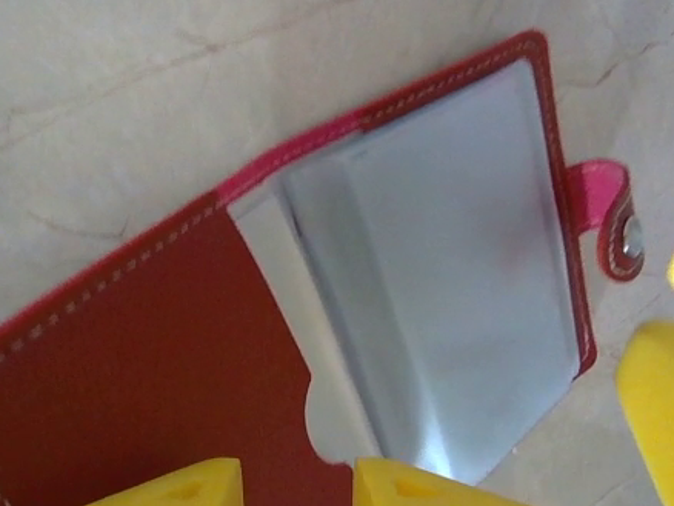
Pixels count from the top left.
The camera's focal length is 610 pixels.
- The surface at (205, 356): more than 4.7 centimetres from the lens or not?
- Yes.
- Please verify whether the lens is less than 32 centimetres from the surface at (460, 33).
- Yes.
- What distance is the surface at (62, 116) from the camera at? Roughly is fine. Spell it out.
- Ten centimetres.
